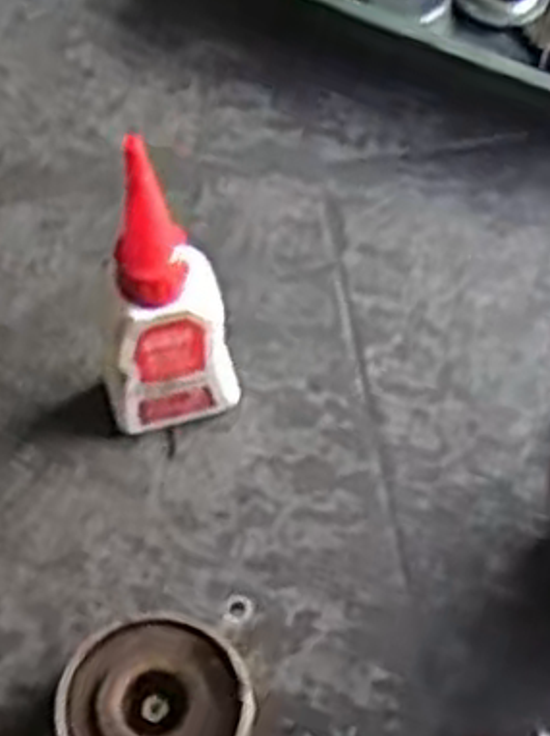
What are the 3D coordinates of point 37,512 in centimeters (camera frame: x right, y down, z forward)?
(-10.6, 6.5, 58.1)

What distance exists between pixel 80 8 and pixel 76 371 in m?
0.236

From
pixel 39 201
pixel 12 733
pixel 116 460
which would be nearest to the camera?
pixel 12 733

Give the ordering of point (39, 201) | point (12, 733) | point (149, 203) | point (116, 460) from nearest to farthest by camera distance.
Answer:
point (149, 203)
point (12, 733)
point (116, 460)
point (39, 201)

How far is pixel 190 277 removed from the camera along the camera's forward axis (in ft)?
1.690

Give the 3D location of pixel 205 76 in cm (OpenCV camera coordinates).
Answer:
(-3.7, -15.7, 70.0)

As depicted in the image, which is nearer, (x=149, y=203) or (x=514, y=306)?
(x=149, y=203)

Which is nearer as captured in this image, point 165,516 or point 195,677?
point 195,677

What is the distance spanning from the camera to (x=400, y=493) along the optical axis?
22.94 inches

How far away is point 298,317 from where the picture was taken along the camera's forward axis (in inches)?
24.79

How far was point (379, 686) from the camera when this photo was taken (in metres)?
0.542

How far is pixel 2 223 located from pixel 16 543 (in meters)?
0.174

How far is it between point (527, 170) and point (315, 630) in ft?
0.874

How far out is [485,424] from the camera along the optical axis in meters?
0.600

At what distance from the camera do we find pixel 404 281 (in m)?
0.635

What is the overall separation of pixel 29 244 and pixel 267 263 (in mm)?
119

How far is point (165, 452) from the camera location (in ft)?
1.946

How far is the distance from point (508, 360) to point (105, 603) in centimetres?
22.0

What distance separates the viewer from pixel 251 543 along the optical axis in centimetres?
57.2

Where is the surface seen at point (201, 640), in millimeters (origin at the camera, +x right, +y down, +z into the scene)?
(-29, 109, 517)

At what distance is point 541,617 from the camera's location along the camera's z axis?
21.84 inches

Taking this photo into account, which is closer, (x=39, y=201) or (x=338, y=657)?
(x=338, y=657)

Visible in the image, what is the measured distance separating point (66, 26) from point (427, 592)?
37.5cm
